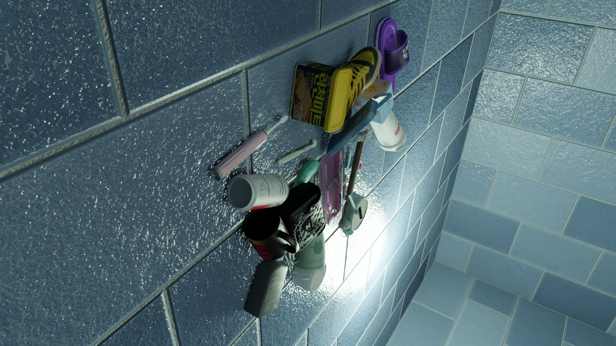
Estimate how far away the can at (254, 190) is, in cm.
88.3
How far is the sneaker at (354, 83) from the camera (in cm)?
103.3
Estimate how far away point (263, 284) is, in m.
1.056
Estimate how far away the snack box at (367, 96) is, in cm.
120.0
